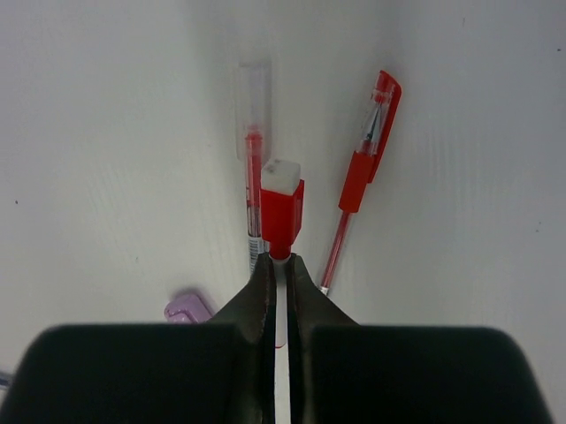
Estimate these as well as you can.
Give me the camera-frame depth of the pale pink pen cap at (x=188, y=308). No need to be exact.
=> 0.20 meters
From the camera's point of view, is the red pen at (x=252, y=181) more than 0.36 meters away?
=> no
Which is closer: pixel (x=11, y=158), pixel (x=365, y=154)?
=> pixel (x=365, y=154)
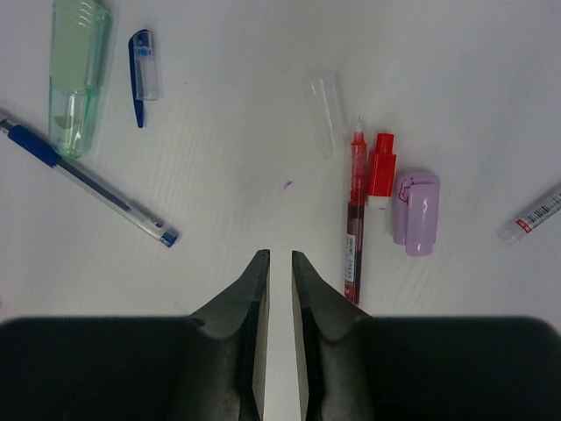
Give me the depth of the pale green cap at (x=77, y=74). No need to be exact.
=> 0.18 meters
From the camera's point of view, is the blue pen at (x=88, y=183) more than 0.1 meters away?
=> yes
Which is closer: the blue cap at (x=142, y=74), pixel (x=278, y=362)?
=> the blue cap at (x=142, y=74)
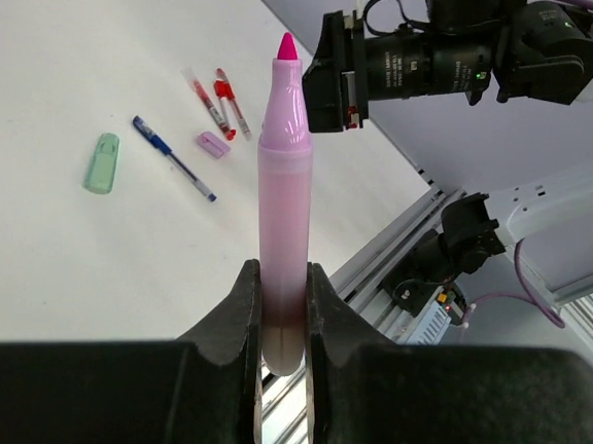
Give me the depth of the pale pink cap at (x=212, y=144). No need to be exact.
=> 0.54 meters
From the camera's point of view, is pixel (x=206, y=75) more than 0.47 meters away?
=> yes
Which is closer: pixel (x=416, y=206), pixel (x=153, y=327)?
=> pixel (x=153, y=327)
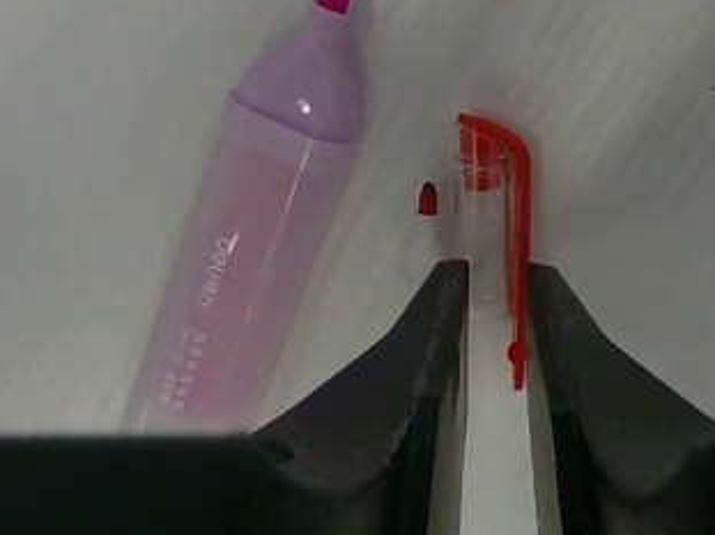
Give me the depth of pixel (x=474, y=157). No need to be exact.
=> 0.15 meters
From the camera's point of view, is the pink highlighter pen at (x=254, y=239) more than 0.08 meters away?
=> yes
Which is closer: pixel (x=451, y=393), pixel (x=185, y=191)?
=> pixel (x=451, y=393)
